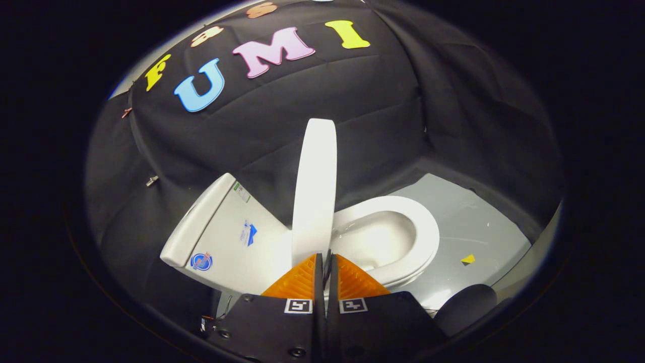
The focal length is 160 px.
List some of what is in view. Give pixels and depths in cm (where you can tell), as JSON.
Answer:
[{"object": "white toilet", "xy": [237, 241], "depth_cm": 37.2}, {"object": "pale grey glossy floor", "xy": [468, 222]}, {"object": "small yellow marker", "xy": [467, 258]}]

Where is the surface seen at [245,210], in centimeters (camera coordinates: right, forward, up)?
(-26.6, 47.5, -10.0)

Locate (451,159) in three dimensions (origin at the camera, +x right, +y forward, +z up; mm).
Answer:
(818, 824, 189)

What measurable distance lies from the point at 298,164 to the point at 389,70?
0.82m

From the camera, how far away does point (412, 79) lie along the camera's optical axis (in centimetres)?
66.2

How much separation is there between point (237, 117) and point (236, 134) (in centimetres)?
10.0

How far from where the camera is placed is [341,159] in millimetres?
897

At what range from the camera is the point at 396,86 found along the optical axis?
0.69 meters

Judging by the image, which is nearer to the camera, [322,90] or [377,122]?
[322,90]

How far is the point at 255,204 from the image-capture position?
1.776ft

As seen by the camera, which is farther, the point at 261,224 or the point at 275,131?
the point at 275,131

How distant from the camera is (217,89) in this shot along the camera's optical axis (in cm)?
53.0

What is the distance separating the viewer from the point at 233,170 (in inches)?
31.39

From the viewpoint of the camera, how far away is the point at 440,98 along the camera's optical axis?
62.1 cm

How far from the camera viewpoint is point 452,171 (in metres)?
0.81

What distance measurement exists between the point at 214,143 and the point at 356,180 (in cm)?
87.2

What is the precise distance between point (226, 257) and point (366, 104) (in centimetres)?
93.5

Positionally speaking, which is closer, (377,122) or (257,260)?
(257,260)
